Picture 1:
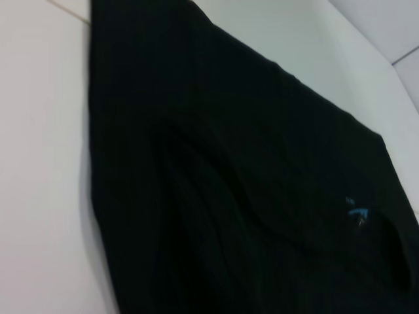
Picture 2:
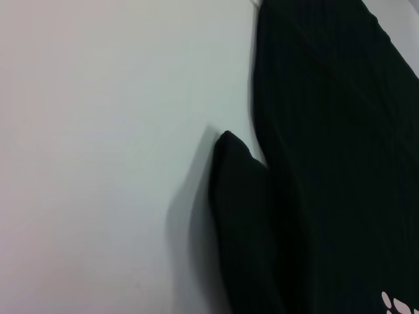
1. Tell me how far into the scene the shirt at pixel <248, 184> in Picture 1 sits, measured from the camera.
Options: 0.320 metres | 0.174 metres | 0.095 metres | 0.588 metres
0.320 metres
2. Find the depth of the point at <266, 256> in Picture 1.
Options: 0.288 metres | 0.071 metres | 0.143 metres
0.288 metres
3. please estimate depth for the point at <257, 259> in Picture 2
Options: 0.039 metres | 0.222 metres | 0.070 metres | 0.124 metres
0.222 metres
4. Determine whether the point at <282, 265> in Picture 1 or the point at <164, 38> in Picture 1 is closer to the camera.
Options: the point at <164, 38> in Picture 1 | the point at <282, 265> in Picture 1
the point at <282, 265> in Picture 1
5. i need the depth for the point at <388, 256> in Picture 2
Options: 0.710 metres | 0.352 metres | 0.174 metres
0.352 metres
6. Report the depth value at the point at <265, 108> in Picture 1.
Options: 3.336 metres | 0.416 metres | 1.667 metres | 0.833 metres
0.416 metres
